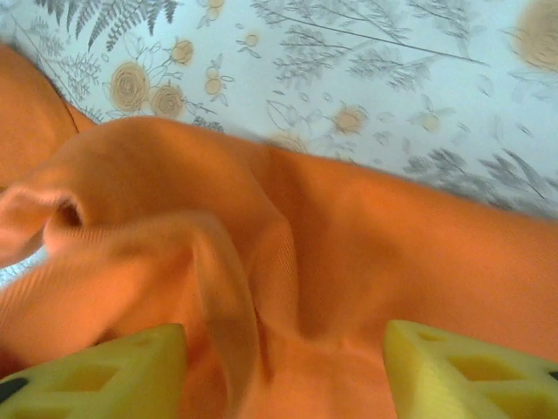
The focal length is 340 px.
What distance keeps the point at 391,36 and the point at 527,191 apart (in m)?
0.119

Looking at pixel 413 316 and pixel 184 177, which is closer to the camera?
pixel 184 177

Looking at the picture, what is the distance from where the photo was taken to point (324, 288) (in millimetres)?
201

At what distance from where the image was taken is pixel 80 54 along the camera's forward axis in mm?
292

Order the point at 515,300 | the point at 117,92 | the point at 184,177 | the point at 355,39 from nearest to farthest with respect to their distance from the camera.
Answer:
the point at 184,177 → the point at 515,300 → the point at 355,39 → the point at 117,92

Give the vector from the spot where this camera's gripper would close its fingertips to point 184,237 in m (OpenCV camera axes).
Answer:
(-0.032, -0.026, 0.015)

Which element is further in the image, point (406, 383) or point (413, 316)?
point (413, 316)

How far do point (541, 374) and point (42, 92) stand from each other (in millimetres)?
377

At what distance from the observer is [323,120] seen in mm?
223

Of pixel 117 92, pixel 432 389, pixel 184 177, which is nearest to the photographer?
pixel 432 389

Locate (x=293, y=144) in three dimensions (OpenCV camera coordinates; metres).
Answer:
(0.008, -0.044, 0.231)

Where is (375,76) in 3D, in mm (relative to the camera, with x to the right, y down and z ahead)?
(58, -82, 209)

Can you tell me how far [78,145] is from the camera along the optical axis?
132mm

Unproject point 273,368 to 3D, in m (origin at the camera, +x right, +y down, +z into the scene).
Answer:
(-0.006, 0.110, 0.233)

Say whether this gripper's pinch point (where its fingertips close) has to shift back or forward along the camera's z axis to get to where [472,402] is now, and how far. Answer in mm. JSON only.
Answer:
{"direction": "back", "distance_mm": 38}

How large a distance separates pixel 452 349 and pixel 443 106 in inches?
6.50

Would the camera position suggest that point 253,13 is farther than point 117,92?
No

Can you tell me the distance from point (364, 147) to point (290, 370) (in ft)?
0.509

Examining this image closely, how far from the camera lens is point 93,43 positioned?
28.5 cm

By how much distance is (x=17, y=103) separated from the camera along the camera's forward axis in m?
0.291

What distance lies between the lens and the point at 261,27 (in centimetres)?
23.3

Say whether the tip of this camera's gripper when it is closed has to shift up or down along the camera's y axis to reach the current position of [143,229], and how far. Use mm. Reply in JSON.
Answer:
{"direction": "up", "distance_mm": 30}

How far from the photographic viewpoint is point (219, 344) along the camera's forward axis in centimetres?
11.1

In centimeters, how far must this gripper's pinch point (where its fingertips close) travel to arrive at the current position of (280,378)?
16.2

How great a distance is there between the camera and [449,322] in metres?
0.188

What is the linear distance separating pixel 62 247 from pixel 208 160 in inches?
2.94

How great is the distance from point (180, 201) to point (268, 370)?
14.9cm
